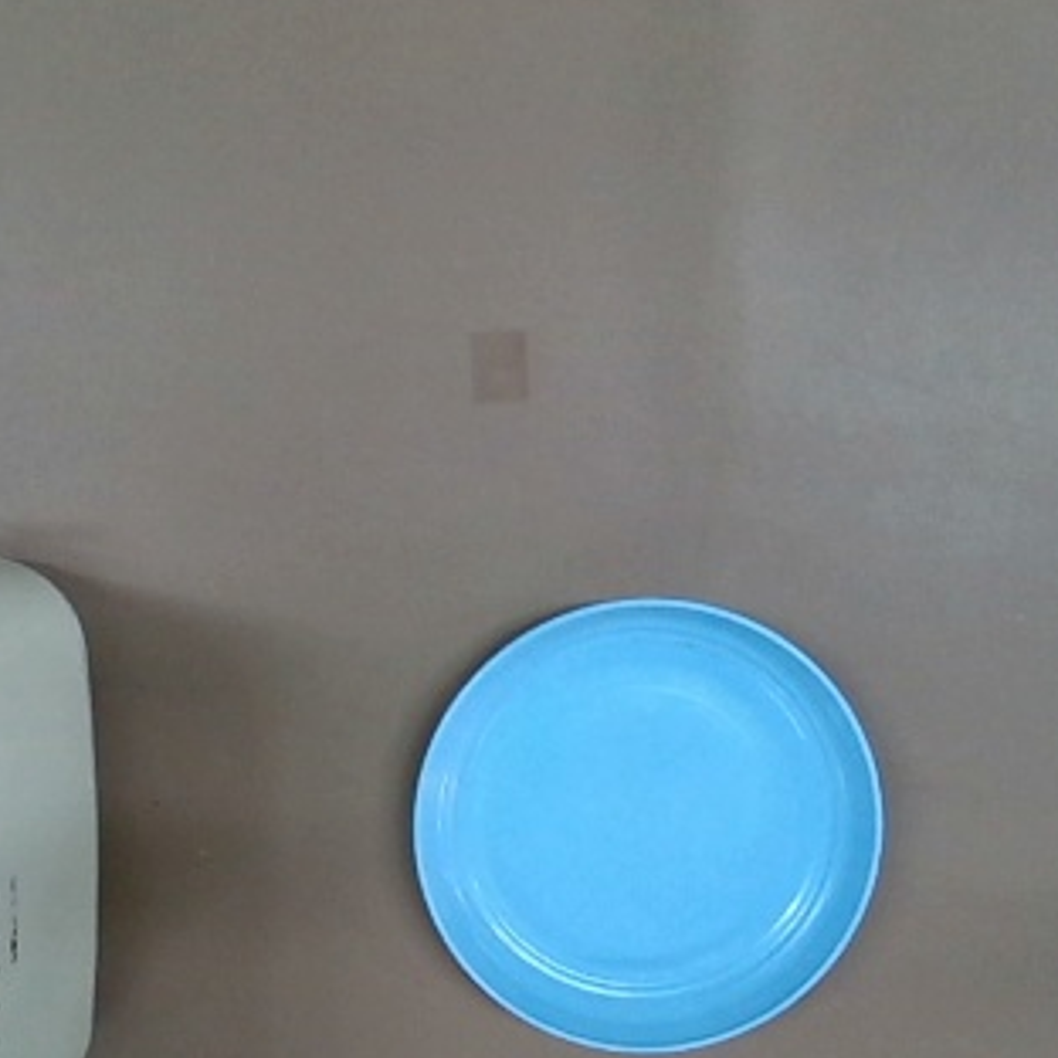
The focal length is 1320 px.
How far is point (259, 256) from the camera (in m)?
0.56
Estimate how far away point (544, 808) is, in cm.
57.9
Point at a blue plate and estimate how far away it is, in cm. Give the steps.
Pixel: (649, 825)
Endpoints: (415, 825), (883, 825)
Size in the image = 883 - 415 = 468 px
Actual size ≈ 19.9 cm
Distance = focal length × actual size / size in the image = 1320 × 19.9 / 468 = 56.1 cm
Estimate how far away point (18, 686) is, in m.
0.48
